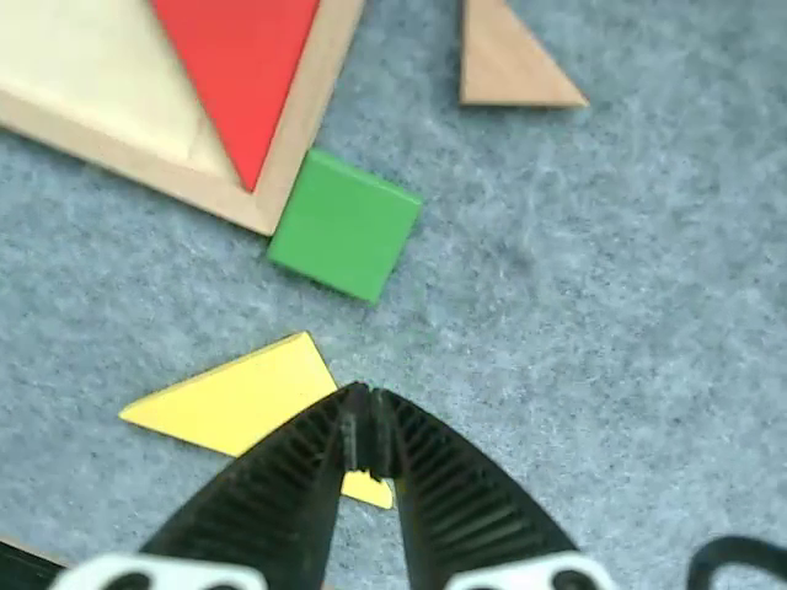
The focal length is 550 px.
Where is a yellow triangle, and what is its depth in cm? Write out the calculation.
Location: (240, 400)
Endpoints: (170, 434), (328, 369)
Span in pixels = sqrt((328 - 170)^2 + (434 - 369)^2) = 171 px
Real span ≈ 5.7 cm
Depth = focal length * real span / span in pixels = 550 * 5.7 / 171 = 18.3 cm
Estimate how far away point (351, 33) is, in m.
0.14
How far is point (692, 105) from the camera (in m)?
0.16
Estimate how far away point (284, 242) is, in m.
0.16
